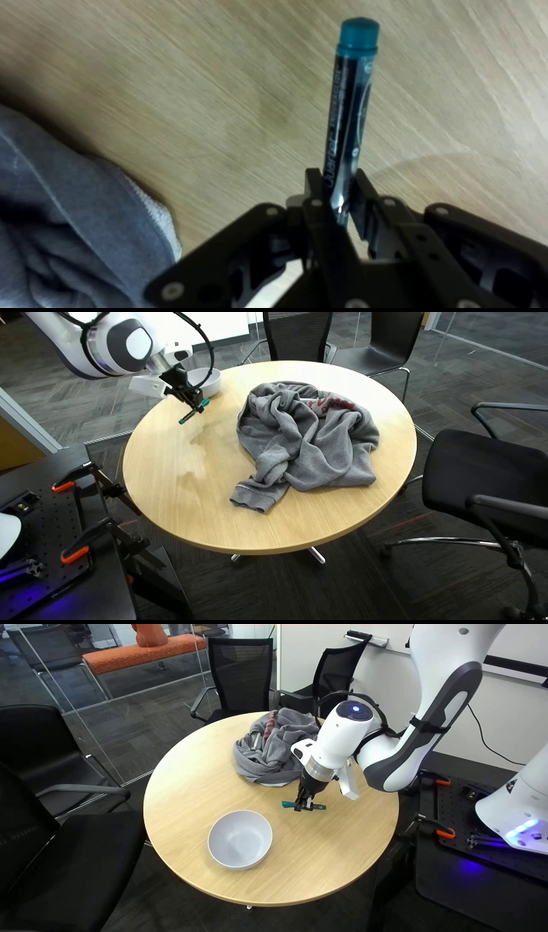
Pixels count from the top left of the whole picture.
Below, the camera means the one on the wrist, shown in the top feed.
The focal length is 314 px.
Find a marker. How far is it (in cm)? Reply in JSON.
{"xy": [348, 111], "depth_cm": 12.8}
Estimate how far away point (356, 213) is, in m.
0.146
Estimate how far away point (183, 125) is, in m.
0.197
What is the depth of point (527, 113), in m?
0.187
